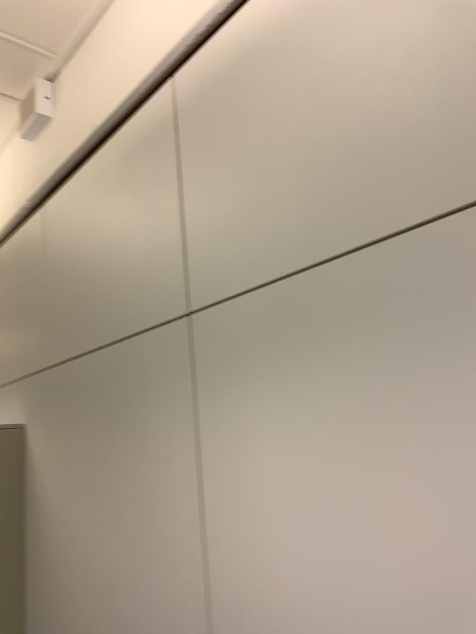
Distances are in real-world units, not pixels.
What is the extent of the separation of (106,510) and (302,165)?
1418 mm

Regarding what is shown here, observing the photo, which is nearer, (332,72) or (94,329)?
(332,72)

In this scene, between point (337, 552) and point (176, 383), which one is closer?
point (337, 552)

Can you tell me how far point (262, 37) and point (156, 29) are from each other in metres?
0.63

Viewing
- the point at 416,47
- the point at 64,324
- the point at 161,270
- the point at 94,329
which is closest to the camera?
the point at 416,47

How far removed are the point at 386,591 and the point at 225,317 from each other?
0.79 meters

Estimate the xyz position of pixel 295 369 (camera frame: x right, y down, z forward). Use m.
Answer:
(0.14, 0.14, 1.28)

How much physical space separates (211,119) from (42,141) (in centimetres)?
157

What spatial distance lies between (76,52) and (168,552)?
2.18 metres

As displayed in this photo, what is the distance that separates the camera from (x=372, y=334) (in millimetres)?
1113

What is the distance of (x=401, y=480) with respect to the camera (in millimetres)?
1033

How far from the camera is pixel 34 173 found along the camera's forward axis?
9.63 feet

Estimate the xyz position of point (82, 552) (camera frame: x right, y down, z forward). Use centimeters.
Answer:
(-61, 95, 207)

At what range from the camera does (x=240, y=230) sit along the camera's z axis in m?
1.50

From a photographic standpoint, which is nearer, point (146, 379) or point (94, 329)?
point (146, 379)

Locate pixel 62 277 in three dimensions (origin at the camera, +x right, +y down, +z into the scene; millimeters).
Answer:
(-818, -154, 2473)

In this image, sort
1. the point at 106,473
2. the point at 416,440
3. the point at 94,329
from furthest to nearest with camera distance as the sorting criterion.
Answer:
the point at 94,329
the point at 106,473
the point at 416,440

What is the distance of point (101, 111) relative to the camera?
88.1 inches

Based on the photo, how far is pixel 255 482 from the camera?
1.36 m

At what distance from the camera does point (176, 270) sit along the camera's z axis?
1.73 m

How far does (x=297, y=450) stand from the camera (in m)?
1.25

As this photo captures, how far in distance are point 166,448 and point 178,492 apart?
146mm

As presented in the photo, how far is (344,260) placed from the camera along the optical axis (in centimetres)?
119
